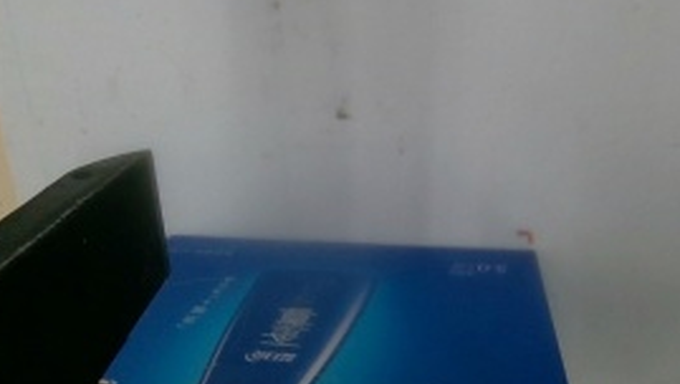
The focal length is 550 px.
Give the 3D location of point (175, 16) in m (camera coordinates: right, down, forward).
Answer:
(-0.102, -0.110, 0.341)

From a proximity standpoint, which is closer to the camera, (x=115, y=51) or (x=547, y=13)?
(x=547, y=13)

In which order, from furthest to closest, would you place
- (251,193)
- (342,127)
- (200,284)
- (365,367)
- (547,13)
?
(251,193) → (342,127) → (200,284) → (547,13) → (365,367)

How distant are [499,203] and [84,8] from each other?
0.950 feet

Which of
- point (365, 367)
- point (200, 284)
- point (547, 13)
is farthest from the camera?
point (200, 284)

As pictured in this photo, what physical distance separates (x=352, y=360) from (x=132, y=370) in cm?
9.2

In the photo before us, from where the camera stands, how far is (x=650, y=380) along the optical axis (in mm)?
346

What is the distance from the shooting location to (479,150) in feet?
1.065

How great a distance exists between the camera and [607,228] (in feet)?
1.057

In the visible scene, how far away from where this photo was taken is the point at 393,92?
0.325 meters

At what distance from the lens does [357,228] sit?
35.9 centimetres

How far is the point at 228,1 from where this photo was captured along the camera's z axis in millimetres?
331

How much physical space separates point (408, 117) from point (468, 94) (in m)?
0.039

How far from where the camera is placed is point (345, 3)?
31.5 centimetres

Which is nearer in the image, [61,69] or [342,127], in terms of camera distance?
[342,127]

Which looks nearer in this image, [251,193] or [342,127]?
[342,127]

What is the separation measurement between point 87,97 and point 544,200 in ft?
0.997

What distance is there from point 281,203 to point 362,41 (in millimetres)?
118

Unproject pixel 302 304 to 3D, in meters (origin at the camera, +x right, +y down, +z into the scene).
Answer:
(-0.019, 0.057, 0.288)

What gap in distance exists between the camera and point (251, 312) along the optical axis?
283mm

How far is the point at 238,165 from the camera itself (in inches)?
14.31

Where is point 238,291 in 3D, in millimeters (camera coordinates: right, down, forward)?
(-54, 53, 306)

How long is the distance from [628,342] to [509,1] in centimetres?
22.5
